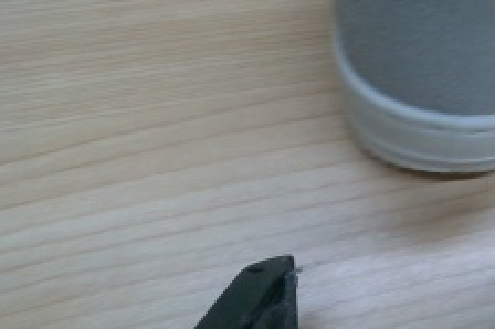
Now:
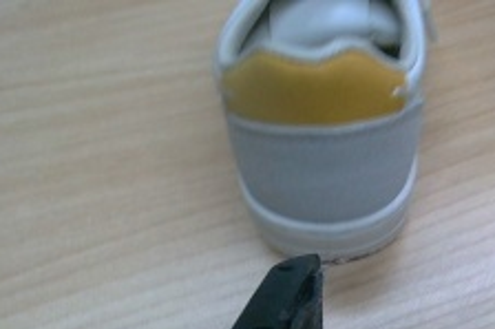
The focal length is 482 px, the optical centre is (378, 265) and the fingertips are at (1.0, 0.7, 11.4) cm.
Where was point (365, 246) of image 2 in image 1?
[491, 158]
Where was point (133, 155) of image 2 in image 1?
[198, 26]
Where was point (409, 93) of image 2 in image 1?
out of view
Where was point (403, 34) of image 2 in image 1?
out of view
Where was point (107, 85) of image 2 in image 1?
out of view
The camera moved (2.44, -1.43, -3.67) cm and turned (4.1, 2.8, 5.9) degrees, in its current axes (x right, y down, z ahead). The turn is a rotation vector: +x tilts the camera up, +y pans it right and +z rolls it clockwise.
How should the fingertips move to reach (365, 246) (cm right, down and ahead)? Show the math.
Match in image 1: (491, 158)
Lens distortion: small
Corrected for the turn = (491, 158) rotated by (-4.1, -2.8, -5.9) degrees = (456, 185)
Disparity in x = 456 − 365 = 91 px
Pixels from centre = 456 − 378 = 78 px
Depth = (focal length × move right − pixels from centre × move ahead) / disparity = (482 × 2.44 − 78 × (-3.67)) / 91 = (1176.08 − (-286.26)) / 91 = 1462.34 / 91 = 16.1 cm
Right of the camera = (x − centre x) × depth / focal length = (365 − 378) × 16.1 / 482 = -0.4 cm
Down from the camera = (y − centre y) × depth / focal length = (246 − 265) × 16.1 / 482 = -0.6 cm
Offset = (right, down, depth) − fingertips = (-0.4, -0.6, 16.1) − (1.0, 0.7, 11.4) = (-1.4, -1.3, 4.7) cm
Between the fingers? no
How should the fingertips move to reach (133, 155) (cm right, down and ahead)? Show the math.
Match in image 1: (198, 26)
Lens distortion: small
Corrected for the turn = (198, 26) rotated by (-4.1, -2.8, -5.9) degrees = (155, 84)
Disparity in y = 84 − 155 = -71 px
Pixels from centre = 84 − 265 = -181 px
Depth = (focal length × move down − pixels from centre × move ahead) / disparity = (482 × (-1.43) − (-181) × (-3.67)) / (-71) = (-689.26 − 664.27) / (-71) = -1353.53 / (-71) = 19.1 cm
Right of the camera = (x − centre x) × depth / focal length = (133 − 378) × 19.1 / 482 = -9.7 cm
Down from the camera = (y − centre y) × depth / focal length = (155 − 265) × 19.1 / 482 = -4.4 cm
Offset = (right, down, depth) − fingertips = (-9.7, -4.4, 19.1) − (1.0, 0.7, 11.4) = (-10.7, -5.1, 7.7) cm
Between the fingers? no
